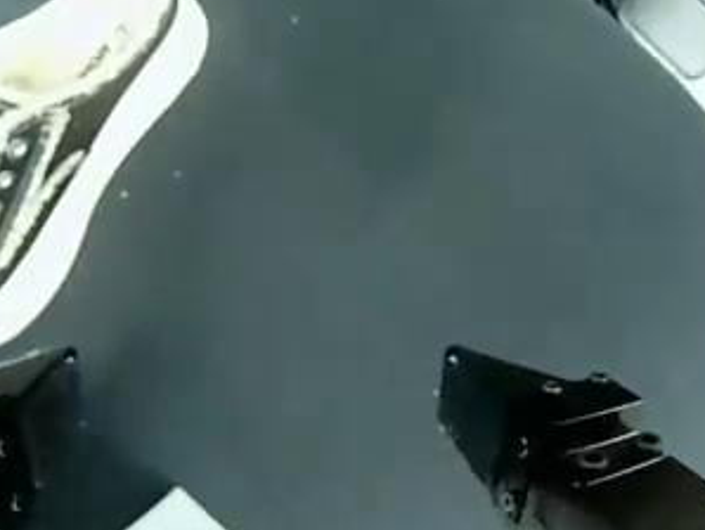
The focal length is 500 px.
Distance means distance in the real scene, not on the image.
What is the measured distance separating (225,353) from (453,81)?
0.607ft

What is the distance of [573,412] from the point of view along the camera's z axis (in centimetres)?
8.0

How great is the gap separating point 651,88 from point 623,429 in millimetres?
232

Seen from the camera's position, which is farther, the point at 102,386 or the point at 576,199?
the point at 102,386

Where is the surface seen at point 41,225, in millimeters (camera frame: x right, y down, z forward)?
(-161, -16, 225)

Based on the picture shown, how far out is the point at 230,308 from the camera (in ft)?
0.837

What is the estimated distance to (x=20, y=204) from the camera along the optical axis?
19.9cm

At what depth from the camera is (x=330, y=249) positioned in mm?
251

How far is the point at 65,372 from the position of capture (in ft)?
0.295

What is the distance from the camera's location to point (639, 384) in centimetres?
23.3

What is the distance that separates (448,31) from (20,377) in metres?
0.252

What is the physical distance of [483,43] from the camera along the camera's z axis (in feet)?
0.800

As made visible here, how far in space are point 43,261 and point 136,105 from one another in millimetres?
105

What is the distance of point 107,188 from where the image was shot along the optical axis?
26.4cm

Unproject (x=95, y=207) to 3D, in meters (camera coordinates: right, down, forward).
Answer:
(-0.150, -0.031, 0.264)

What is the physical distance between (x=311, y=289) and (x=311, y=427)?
0.236ft

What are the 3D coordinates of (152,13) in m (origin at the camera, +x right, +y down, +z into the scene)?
(-0.107, -0.138, 0.233)

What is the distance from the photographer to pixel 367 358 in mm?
248

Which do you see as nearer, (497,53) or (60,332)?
(497,53)

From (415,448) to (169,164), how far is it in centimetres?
20.2
